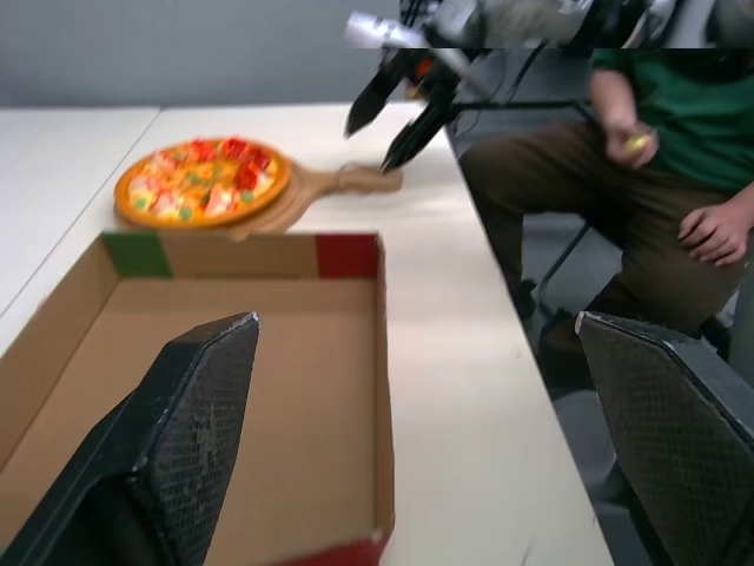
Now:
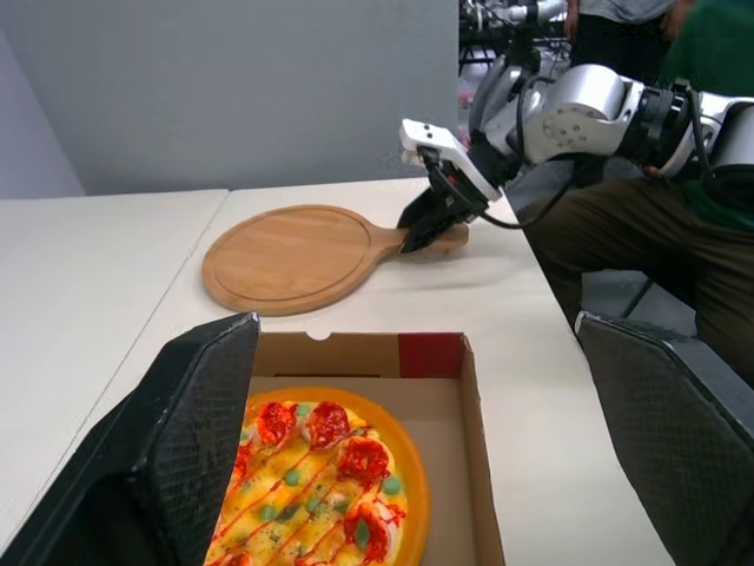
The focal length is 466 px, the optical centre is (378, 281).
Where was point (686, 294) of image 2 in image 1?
[617, 236]
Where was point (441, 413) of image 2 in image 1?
[355, 310]
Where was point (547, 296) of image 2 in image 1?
[469, 212]
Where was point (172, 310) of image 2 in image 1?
[92, 219]
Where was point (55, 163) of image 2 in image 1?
out of view
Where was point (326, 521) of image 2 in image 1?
hidden
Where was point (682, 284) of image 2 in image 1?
[614, 227]
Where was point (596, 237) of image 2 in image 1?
[537, 179]
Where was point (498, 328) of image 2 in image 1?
[419, 238]
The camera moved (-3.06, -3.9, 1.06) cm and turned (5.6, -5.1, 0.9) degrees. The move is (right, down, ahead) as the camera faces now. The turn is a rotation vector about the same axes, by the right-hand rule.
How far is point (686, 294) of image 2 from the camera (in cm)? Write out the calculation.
Match in image 1: (617, 236)
Lens distortion: small
Corrected for the turn = (617, 236) rotated by (-5.6, 5.1, -0.9) degrees = (670, 276)
Disparity in y = 276 − 294 = -18 px
Pixels from centre = 276 − 281 = -5 px
Depth = (focal length × move down − pixels from centre × move ahead) / disparity = (466 × (-3.9) − (-5) × 1.06) / (-18) = (-1817.4 − (-5.3)) / (-18) = -1812.1 / (-18) = 100.7 cm
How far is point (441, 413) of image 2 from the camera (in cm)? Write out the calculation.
Match in image 1: (355, 310)
Lens distortion: small
Corrected for the turn = (355, 310) rotated by (-5.6, 5.1, -0.9) degrees = (397, 356)
Disparity in y = 356 − 413 = -57 px
Pixels from centre = 356 − 281 = 75 px
Depth = (focal length × move down − pixels from centre × move ahead) / disparity = (466 × (-3.9) − 75 × 1.06) / (-57) = (-1817.4 − 79.5) / (-57) = -1896.9 / (-57) = 33.3 cm
